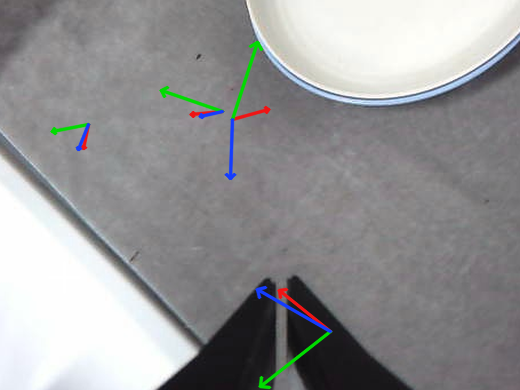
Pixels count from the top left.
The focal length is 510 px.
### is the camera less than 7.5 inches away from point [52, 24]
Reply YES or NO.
NO.

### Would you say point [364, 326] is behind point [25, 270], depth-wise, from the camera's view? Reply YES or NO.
NO.

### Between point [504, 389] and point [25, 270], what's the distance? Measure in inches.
13.4 inches.

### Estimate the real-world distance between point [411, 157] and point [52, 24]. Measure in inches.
13.2 inches.

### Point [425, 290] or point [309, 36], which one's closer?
Point [425, 290].

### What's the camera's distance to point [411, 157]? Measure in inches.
12.7 inches.

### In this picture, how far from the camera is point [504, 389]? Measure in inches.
11.0 inches.

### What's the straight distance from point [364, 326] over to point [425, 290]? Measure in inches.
1.6 inches.

